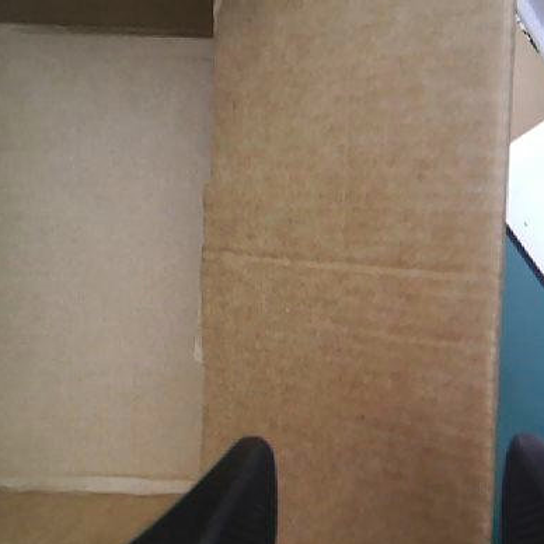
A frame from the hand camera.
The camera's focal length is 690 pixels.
Determine whether the box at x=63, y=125 is within 400 mm of the end-effector fingertips. (Y/N)

Y

